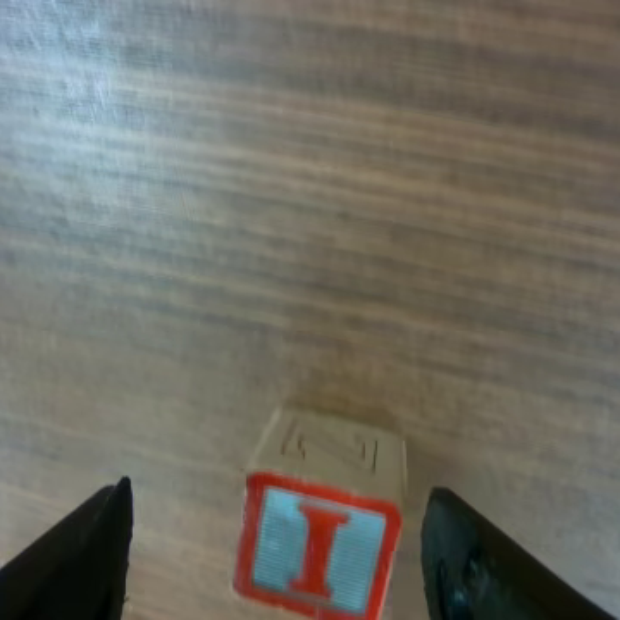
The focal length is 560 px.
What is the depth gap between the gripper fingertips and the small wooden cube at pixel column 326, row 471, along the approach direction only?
0.6 inches.
